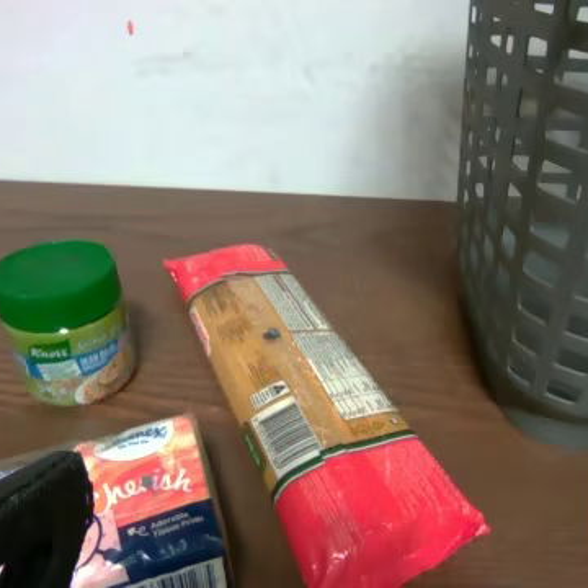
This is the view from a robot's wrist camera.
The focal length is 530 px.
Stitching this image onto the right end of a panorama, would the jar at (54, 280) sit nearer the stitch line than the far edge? yes
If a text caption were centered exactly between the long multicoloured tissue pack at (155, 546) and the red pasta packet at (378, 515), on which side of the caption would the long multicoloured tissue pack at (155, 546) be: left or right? left
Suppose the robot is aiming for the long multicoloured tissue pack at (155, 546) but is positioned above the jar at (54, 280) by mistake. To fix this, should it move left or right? right
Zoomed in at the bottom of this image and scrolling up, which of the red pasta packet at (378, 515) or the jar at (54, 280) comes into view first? the red pasta packet
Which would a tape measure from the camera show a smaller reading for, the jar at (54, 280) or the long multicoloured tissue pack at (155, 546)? the long multicoloured tissue pack
